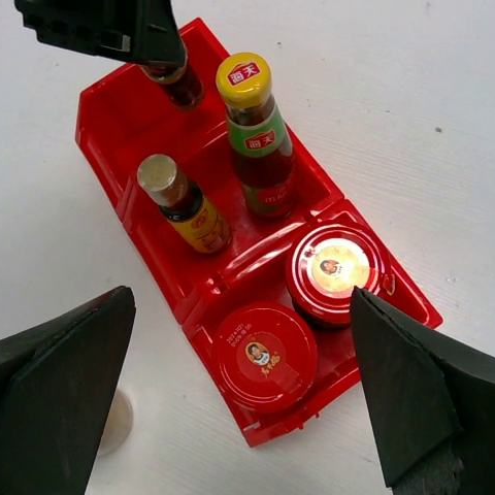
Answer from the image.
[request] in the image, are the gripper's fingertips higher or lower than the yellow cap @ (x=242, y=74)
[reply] lower
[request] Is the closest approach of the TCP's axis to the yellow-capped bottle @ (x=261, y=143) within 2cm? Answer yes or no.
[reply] no
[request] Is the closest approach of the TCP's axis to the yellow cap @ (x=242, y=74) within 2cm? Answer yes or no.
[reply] yes
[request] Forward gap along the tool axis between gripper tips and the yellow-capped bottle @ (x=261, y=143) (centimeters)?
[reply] 15.4cm
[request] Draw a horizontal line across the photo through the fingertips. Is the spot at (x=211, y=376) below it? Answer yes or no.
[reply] yes
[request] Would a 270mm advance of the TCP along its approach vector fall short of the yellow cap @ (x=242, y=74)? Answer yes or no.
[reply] no
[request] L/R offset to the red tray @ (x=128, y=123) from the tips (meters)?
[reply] left 0.140m
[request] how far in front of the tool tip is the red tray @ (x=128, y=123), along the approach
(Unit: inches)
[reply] 12.3in
